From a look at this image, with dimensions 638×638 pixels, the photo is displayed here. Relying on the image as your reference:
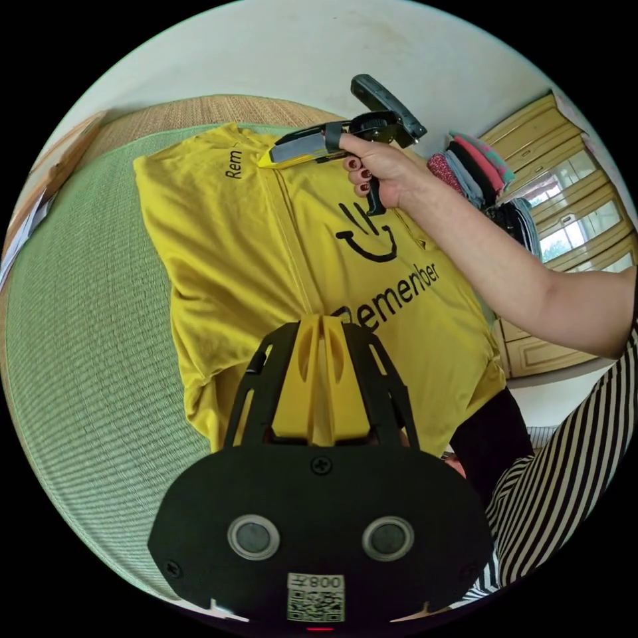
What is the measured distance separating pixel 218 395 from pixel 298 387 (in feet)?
0.286

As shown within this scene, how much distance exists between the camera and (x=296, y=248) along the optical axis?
0.594 feet

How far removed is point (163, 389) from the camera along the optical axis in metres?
0.107

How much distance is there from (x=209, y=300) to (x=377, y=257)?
20.6 cm

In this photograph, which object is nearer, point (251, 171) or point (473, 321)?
point (251, 171)

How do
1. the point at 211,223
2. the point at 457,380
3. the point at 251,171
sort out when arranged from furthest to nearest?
the point at 457,380
the point at 251,171
the point at 211,223

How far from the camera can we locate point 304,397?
2.89 inches

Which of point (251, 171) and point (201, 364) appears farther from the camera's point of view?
point (251, 171)

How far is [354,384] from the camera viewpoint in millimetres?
79

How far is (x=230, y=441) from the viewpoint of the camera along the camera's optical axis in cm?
5.7

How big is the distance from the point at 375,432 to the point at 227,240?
18.3 cm

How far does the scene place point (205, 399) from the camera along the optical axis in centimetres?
11.1

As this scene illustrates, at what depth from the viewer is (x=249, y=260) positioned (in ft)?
0.510

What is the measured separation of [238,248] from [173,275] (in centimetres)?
6.2

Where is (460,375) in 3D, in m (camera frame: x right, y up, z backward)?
(0.238, -0.089, -0.267)

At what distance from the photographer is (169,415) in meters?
0.104

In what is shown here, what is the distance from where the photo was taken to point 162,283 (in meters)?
0.123

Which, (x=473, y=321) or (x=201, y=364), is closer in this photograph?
(x=201, y=364)

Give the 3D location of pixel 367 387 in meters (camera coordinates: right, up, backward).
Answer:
(0.019, -0.028, -0.077)

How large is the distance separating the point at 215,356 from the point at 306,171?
0.921 ft

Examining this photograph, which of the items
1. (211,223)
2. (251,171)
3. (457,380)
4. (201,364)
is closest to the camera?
(201,364)

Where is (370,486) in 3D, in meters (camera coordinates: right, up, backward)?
(0.013, -0.047, -0.040)

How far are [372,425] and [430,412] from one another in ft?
0.701
